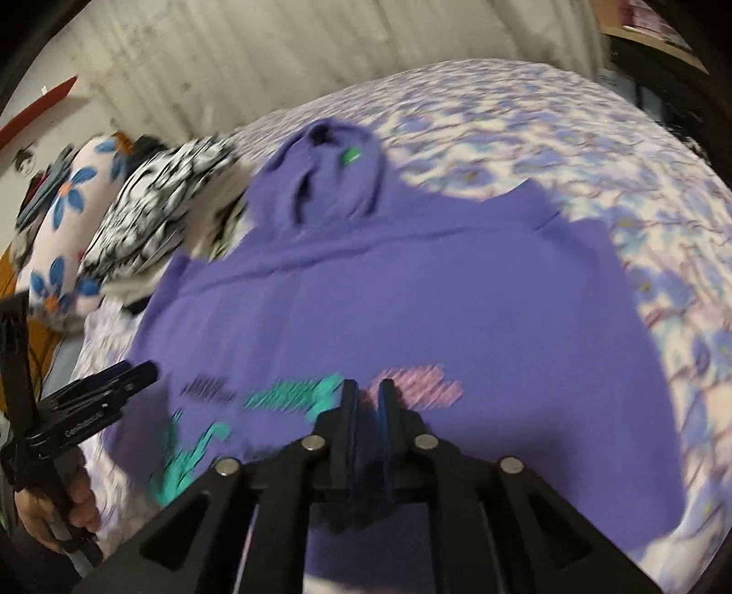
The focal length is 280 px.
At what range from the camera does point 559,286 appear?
0.489 ft

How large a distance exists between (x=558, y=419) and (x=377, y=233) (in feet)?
0.61

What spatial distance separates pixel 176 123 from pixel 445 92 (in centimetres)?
128.1

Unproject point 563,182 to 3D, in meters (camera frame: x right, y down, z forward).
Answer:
(0.216, -0.146, 0.227)

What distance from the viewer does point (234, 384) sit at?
17.9cm

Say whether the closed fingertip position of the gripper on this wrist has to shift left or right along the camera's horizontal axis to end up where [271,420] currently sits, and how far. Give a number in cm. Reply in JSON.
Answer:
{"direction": "left", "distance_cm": 5.9}

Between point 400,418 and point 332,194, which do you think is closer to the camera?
point 400,418

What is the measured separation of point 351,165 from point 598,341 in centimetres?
32.0

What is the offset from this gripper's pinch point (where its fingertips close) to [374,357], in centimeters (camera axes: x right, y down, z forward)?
(0.3, -1.2, 2.9)

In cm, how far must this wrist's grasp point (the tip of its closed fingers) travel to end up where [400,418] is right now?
3.9

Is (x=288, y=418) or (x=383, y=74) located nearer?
(x=288, y=418)

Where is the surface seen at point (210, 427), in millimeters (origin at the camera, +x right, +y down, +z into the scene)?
(-110, 79, 161)

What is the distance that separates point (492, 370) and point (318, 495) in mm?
107

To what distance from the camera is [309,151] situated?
36.3cm

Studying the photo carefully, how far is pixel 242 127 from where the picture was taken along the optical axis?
106.0cm

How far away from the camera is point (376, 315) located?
0.579ft

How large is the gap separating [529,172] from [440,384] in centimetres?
27.1

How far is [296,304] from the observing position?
8.09 inches

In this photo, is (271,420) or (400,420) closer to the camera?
(400,420)

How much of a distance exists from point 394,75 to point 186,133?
40.57 inches

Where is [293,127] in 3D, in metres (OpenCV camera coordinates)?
(-0.203, -0.517, 0.627)

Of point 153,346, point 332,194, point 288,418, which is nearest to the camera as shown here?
point 288,418

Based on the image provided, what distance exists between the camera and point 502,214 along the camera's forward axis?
0.648ft

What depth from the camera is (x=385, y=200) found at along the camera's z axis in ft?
0.91

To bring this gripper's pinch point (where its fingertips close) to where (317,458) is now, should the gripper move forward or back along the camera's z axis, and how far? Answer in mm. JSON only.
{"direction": "back", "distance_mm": 56}

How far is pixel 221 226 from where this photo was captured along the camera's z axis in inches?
15.23

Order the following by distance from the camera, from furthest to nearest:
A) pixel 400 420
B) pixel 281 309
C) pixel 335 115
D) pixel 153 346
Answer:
pixel 335 115, pixel 153 346, pixel 281 309, pixel 400 420
